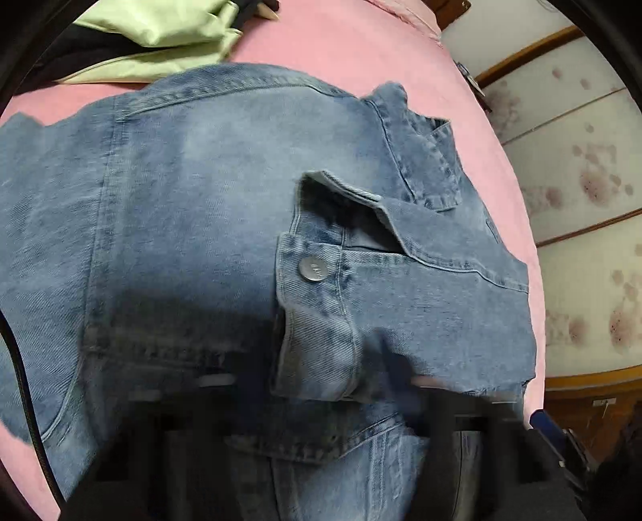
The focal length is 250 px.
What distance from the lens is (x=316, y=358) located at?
0.106 meters

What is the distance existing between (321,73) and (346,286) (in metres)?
0.222

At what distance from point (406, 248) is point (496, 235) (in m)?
0.241

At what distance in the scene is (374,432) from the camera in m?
0.120

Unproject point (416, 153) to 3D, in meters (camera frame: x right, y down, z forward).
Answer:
(0.096, -0.118, 0.213)

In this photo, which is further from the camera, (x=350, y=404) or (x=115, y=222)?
(x=350, y=404)

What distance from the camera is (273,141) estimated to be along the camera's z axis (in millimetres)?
141

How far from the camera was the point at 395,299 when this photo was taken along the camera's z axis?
0.521ft

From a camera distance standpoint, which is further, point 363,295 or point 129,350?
point 363,295

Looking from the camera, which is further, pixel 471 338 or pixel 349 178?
pixel 471 338

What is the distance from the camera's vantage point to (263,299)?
118mm

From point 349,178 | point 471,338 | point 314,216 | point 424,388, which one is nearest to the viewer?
point 424,388

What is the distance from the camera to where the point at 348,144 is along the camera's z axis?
0.562 ft

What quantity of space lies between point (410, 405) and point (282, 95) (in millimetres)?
197

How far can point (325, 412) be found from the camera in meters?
0.113

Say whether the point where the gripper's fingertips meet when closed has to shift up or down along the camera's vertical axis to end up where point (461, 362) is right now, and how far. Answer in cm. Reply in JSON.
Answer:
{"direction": "down", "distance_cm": 4.6}

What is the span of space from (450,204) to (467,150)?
23.6 cm

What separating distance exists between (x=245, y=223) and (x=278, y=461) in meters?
0.122

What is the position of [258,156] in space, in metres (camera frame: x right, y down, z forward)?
(-0.037, -0.070, 0.135)

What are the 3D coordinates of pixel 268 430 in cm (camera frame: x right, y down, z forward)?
(-2.4, 7.5, 9.8)

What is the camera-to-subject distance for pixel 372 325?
142mm

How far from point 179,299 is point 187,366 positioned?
0.031 m

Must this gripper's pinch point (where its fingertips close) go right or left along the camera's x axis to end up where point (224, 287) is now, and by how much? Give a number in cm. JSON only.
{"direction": "left", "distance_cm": 4.4}

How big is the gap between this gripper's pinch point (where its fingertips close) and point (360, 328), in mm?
24

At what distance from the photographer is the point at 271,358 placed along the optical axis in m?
0.107

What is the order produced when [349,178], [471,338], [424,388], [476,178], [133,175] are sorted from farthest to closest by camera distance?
1. [476,178]
2. [471,338]
3. [349,178]
4. [133,175]
5. [424,388]

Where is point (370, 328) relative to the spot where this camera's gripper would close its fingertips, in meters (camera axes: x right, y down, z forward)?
(0.030, -0.002, 0.010)
